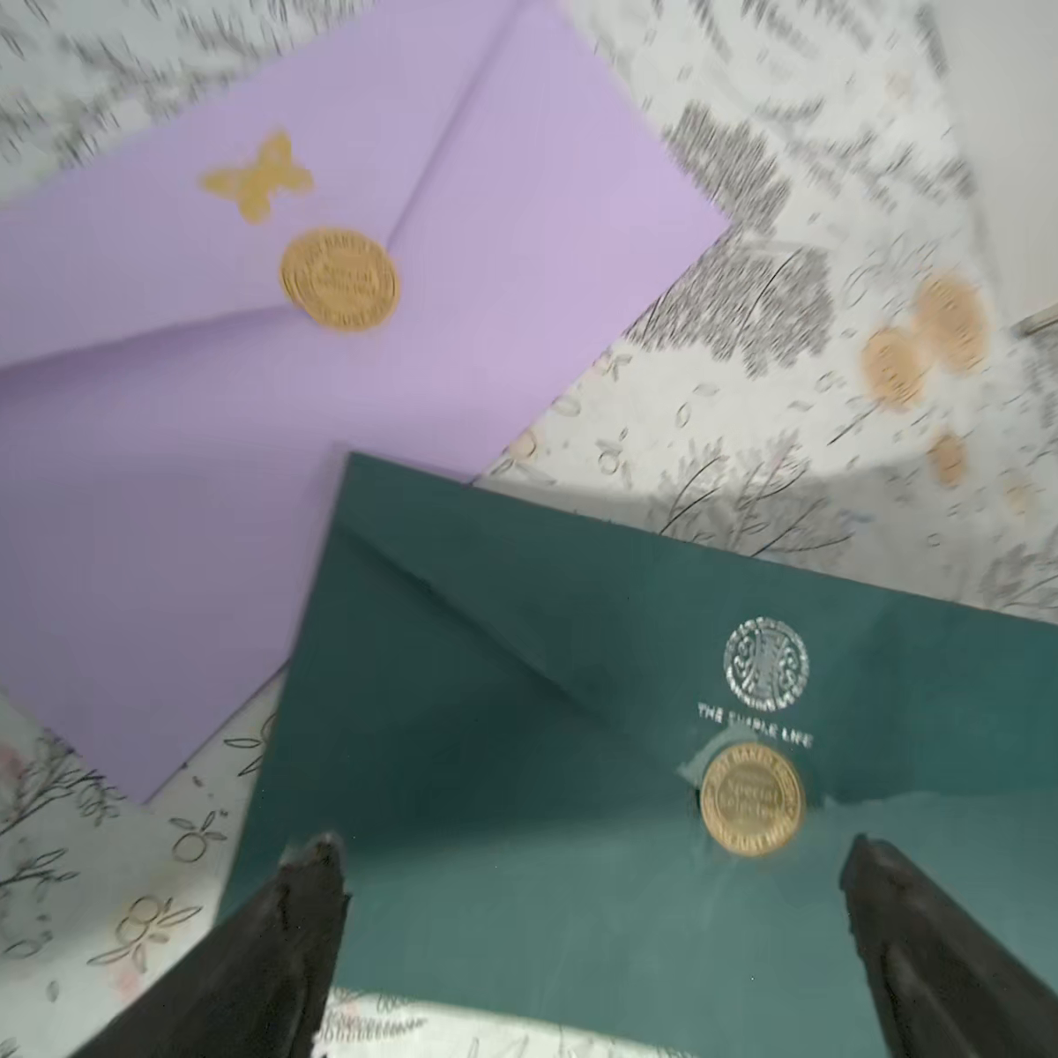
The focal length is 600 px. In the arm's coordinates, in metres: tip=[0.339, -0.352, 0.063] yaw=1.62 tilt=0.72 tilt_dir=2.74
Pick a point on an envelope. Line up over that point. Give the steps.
Envelope: at (553, 733)
Going straight down, the gripper lands at: (513, 798)
Error right in the picture ≈ 0.009 m
Error up in the picture ≈ 0.013 m
Picture right, in the arm's axes = (cos(yaw), sin(yaw)) = (cos(1.62), sin(1.62)) = (-0.049, 0.999)
Picture up, in the arm's axes = (-sin(yaw), cos(yaw)) = (-0.999, -0.049)
Move = error right × picture right + error up × picture up = 0.009 × (-0.049, 0.999) + 0.013 × (-0.999, -0.049) = (-0.013, 0.008) m
New position = tip + move = (0.339, -0.352) + (-0.013, 0.008) = (0.326, -0.344) m
Length of the move = √((-0.013)² + 0.008²) = 0.015 m
Lined up to begin with (within 0.02 m)? 0.015 < 0.02, so yes
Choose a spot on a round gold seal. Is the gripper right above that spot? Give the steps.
Round gold seal: at (751, 800)
Going straight down, the gripper lands at: (513, 798)
Error right in the picture ≈ 0.055 m
Error up in the picture ≈ -0.003 m
Picture right, in the arm's axes = (cos(yaw), sin(yaw)) = (cos(1.62), sin(1.62)) = (-0.049, 0.999)
Picture up, in the arm's axes = (-sin(yaw), cos(yaw)) = (-0.999, -0.049)
Move = error right × picture right + error up × picture up = 0.055 × (-0.049, 0.999) + (-0.003) × (-0.999, -0.049) = (0.000, 0.055) m
New position = tip + move = (0.339, -0.352) + (0.000, 0.055) = (0.339, -0.297) m
Length of the move = √(0.000² + 0.055²) = 0.055 m
Lined up (within 0.02 m)? 0.055 ≥ 0.02, so no
